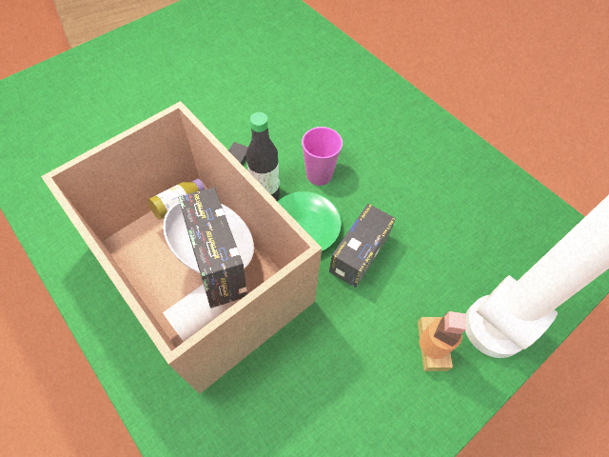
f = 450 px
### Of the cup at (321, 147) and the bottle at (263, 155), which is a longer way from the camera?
the cup

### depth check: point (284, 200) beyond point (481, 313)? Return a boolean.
true

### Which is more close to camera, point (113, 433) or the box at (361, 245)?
the box at (361, 245)

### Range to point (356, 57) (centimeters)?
118.3 centimetres

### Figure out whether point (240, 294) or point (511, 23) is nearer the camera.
point (240, 294)

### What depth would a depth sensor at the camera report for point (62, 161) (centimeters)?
99.2 centimetres

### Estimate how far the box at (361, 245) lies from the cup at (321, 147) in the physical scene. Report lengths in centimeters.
25.4 centimetres

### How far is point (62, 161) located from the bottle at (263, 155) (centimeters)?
50.1 centimetres

